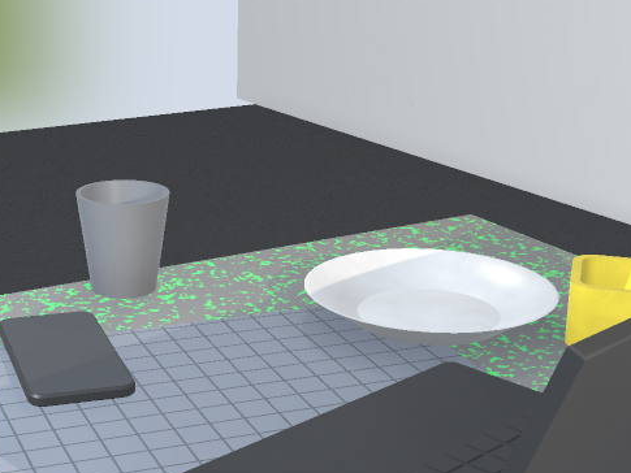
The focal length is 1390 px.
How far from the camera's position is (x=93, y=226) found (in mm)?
1040

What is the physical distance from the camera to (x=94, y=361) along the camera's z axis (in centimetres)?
91.6

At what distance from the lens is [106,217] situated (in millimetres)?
1031

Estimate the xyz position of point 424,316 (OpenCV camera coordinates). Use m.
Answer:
(0.080, 0.059, 1.030)

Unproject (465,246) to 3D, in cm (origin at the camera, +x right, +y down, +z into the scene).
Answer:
(12.9, 0.8, 121.1)

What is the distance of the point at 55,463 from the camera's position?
792 millimetres

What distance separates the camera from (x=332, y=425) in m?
0.826

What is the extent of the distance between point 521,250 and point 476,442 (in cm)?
41.9

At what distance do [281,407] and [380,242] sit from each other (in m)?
0.362

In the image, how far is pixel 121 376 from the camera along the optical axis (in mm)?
895

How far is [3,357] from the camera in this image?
93.8cm

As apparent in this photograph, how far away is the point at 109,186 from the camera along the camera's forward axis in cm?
108.8
